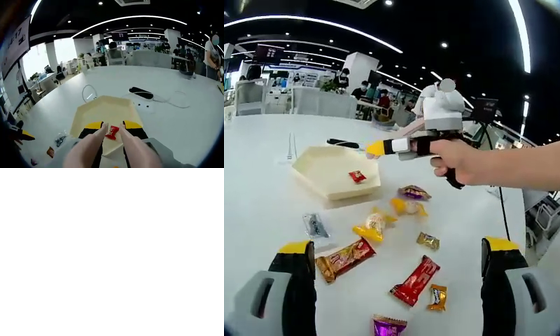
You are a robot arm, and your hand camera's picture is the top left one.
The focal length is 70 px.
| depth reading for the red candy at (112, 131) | 0.17 metres |
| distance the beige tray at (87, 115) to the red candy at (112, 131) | 0.12 metres |
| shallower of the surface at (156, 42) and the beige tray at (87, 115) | The beige tray at (87, 115) |
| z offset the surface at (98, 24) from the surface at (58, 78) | 1.12 metres |
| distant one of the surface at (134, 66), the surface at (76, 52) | The surface at (76, 52) |
